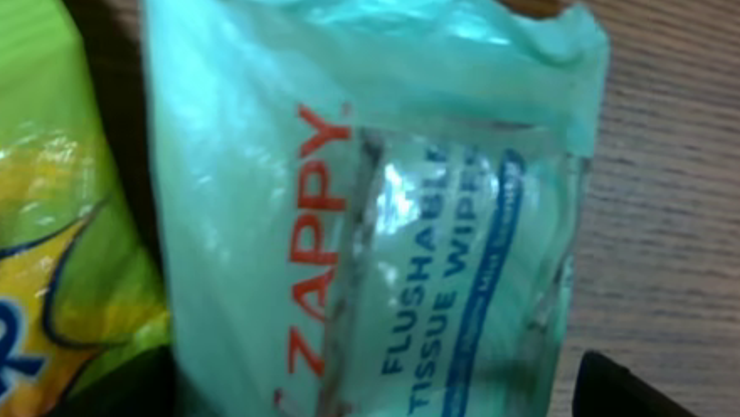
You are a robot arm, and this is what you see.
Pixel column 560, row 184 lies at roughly 8 centimetres from the camera.
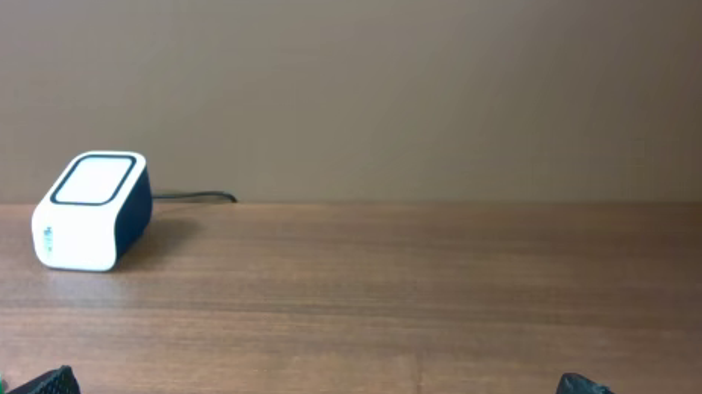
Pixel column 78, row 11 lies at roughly 54 centimetres from the camera.
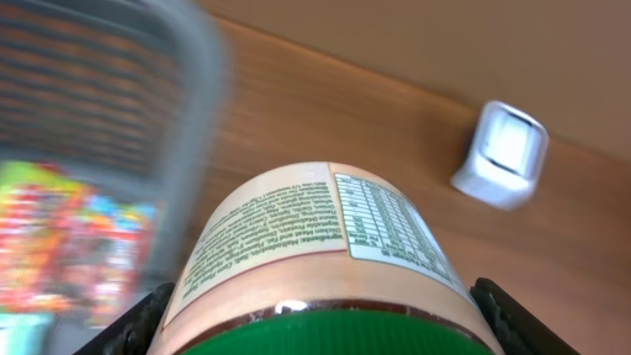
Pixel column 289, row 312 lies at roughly 6 centimetres from the camera.
